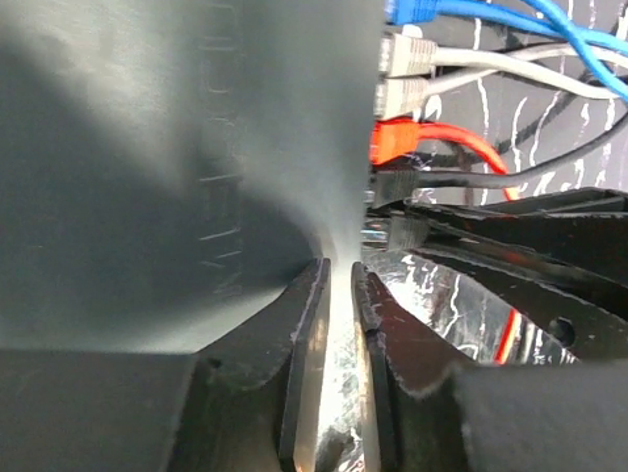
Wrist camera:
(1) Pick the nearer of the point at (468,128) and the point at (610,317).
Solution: the point at (610,317)
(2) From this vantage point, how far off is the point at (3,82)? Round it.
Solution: 0.09 m
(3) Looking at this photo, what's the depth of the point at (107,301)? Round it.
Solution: 0.12 m
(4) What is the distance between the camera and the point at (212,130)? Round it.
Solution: 0.12 m
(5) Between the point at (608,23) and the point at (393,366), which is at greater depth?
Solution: the point at (608,23)
